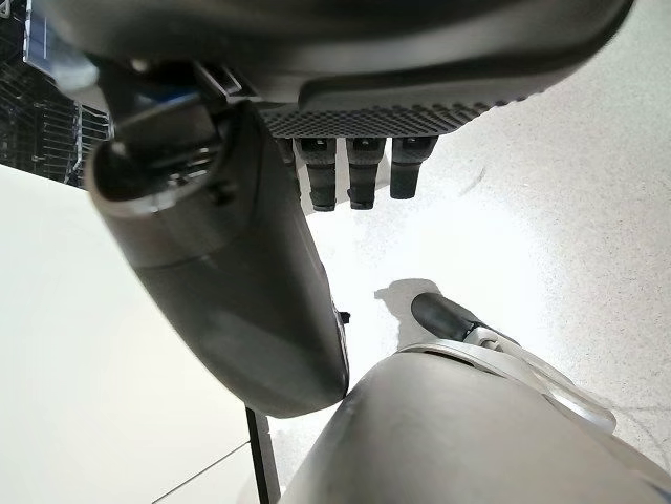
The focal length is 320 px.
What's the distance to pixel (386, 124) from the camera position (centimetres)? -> 8.2 centimetres
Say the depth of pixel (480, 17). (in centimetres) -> 4.1 centimetres
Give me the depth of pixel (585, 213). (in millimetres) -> 556 millimetres
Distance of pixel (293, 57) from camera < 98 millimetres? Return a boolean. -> true
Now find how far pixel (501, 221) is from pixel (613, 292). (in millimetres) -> 211 millimetres
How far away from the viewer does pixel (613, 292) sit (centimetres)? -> 52.7 centimetres
